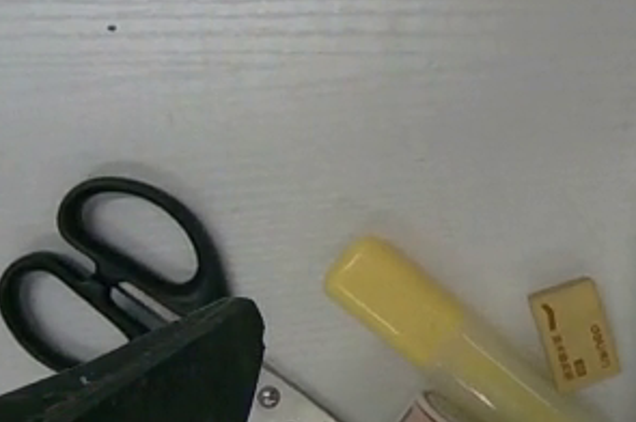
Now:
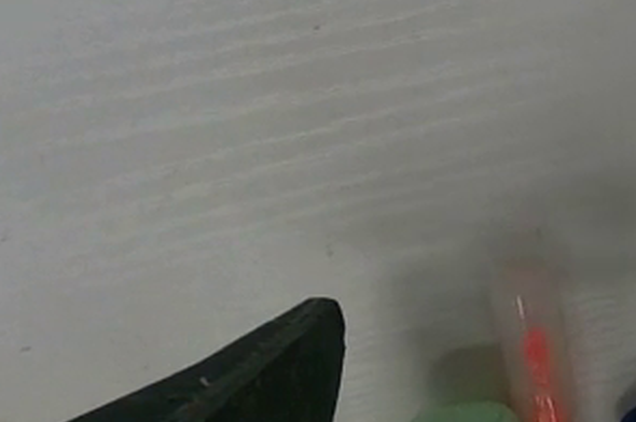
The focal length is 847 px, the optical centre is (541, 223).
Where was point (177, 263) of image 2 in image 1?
[539, 119]
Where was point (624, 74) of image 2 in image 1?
out of view
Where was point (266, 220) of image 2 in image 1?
[597, 101]
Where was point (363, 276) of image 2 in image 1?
out of view
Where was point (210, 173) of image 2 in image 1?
[573, 68]
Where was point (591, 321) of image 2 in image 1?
out of view
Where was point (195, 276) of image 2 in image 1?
[546, 129]
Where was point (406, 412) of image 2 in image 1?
out of view
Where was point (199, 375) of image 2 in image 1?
on the gripper
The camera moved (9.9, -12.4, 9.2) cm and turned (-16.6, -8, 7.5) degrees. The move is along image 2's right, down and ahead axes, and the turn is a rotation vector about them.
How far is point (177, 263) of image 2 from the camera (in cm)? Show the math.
Match in image 1: (539, 119)
Lens distortion: small
Corrected for the turn = (539, 119) rotated by (16.6, 8, -7.5) degrees = (631, -156)
Parallax in x = 631 − 177 = 454 px
Pixels from centre = 631 − 541 = 90 px
Depth = (focal length × move right − pixels from centre × move ahead) ÷ parallax = (847 × 9.9 − 90 × 9.2) ÷ 454 = (8385.3 − 828) ÷ 454 = 7557.3 ÷ 454 = 16.6 cm
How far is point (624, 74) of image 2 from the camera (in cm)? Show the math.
Match in image 1: out of view, so can't triangulate
Depth ≈ 15.3 cm
